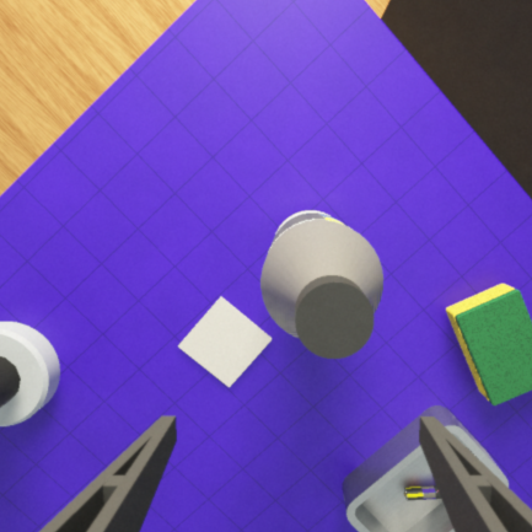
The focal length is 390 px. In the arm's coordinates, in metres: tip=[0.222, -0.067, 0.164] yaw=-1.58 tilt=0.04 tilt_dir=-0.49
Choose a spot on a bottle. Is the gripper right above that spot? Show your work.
Bottle: pixel (327, 299)
Going straight down, the gripper lands at: (295, 326)
Error right in the picture ≈ 0.012 m
Error up in the picture ≈ 0.024 m
Picture right, in the arm's axes = (cos(yaw), sin(yaw)) = (cos(-1.58), sin(-1.58)) = (-0.009, -1.000)
Picture up, in the arm's axes = (-sin(yaw), cos(yaw)) = (1.000, -0.009)
Move = error right × picture right + error up × picture up = 0.012 × (-0.009, -1.000) + 0.024 × (1.000, -0.009) = (0.024, -0.012) m
Goal = tip + move = (0.222, -0.067) + (0.024, -0.012) = (0.246, -0.079) m
Length of the move = √(0.024² + (-0.012)²) = 0.027 m
Lined up (within 0.02 m)? 0.027 ≥ 0.02, so no
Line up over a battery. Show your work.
Battery: pixel (422, 493)
Going straight down, the gripper lands at: (295, 326)
Error right in the picture ≈ 0.120 m
Error up in the picture ≈ -0.216 m
Picture right, in the arm's axes = (cos(yaw), sin(yaw)) = (cos(-1.58), sin(-1.58)) = (-0.009, -1.000)
Picture up, in the arm's axes = (-sin(yaw), cos(yaw)) = (1.000, -0.009)
Move = error right × picture right + error up × picture up = 0.120 × (-0.009, -1.000) + (-0.216) × (1.000, -0.009) = (-0.217, -0.118) m
Goal = tip + move = (0.222, -0.067) + (-0.217, -0.118) = (0.005, -0.185) m
Length of the move = √((-0.217)² + (-0.118)²) = 0.247 m
Lined up already (within 0.02 m)? 0.247 ≥ 0.02, so no
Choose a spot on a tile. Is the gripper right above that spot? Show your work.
Tile: pixel (225, 342)
Going straight down, the gripper lands at: (295, 326)
Error right in the picture ≈ -0.062 m
Error up in the picture ≈ -0.071 m
Picture right, in the arm's axes = (cos(yaw), sin(yaw)) = (cos(-1.58), sin(-1.58)) = (-0.009, -1.000)
Picture up, in the arm's axes = (-sin(yaw), cos(yaw)) = (1.000, -0.009)
Move = error right × picture right + error up × picture up = -0.062 × (-0.009, -1.000) + (-0.071) × (1.000, -0.009) = (-0.070, 0.063) m
Goal = tip + move = (0.222, -0.067) + (-0.070, 0.063) = (0.152, -0.004) m
Length of the move = √((-0.070)² + 0.063²) = 0.094 m
Lined up (within 0.02 m)? 0.094 ≥ 0.02, so no
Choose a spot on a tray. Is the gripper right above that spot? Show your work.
Tray: pixel (390, 506)
Going straight down, the gripper lands at: (295, 326)
Error right in the picture ≈ 0.092 m
Error up in the picture ≈ -0.238 m
Picture right, in the arm's axes = (cos(yaw), sin(yaw)) = (cos(-1.58), sin(-1.58)) = (-0.009, -1.000)
Picture up, in the arm's axes = (-sin(yaw), cos(yaw)) = (1.000, -0.009)
Move = error right × picture right + error up × picture up = 0.092 × (-0.009, -1.000) + (-0.238) × (1.000, -0.009) = (-0.239, -0.090) m
Goal = tip + move = (0.222, -0.067) + (-0.239, -0.090) = (-0.017, -0.157) m
Length of the move = √((-0.239)² + (-0.090)²) = 0.255 m
Lined up (within 0.02 m)? 0.255 ≥ 0.02, so no
